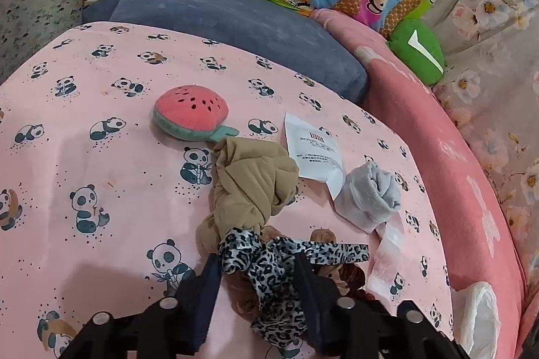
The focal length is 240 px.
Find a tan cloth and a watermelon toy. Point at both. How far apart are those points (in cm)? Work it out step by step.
Tan cloth: at (256, 182), depth ~ 14.4 cm
Watermelon toy: at (189, 112), depth ~ 15.8 cm
Offset across the image ~ 7.2 cm
Depth offset = 15.8 - 14.4 = 1.4 cm
Straight-line distance = sqrt(offset across the image**2 + depth offset**2) = sqrt(7.2**2 + 1.4**2) = 7.3 cm
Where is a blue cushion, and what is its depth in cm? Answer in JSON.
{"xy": [243, 21], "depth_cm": 40.3}
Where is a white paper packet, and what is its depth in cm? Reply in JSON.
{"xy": [313, 149], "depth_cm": 20.7}
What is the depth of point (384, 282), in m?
0.199
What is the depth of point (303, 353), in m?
0.139
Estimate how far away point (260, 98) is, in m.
0.255
